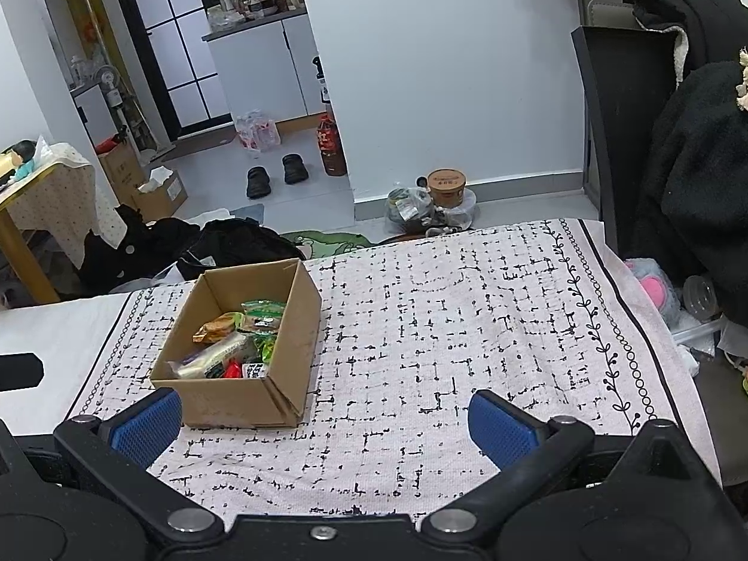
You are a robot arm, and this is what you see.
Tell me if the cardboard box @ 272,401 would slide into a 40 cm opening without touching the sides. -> yes
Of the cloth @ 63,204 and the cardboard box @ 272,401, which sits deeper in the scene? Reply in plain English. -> The more distant is the cloth.
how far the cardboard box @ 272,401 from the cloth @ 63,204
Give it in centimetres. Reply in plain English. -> Roughly 120.5 cm in a straight line.
